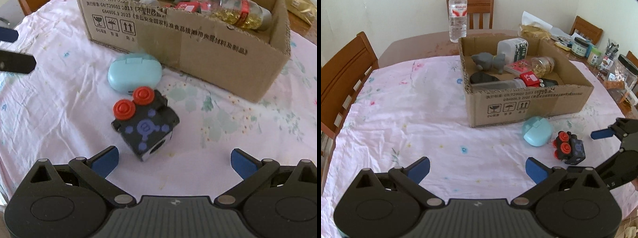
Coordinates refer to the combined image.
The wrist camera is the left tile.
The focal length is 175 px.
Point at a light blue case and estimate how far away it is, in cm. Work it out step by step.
Position in the image: (134, 75)
Opposite edges: (107, 79), (161, 66)
Size in pixels = √((161 - 107)² + (79 - 66)²) = 56 px
True size ≈ 5.8 cm
Distance = focal length · true size / size in pixels = 175 · 5.8 / 56 = 18.1 cm
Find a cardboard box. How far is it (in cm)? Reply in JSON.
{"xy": [228, 57], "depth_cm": 14.7}
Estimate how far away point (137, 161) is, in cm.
14.6
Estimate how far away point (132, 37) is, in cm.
18.3
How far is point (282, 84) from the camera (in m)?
0.201
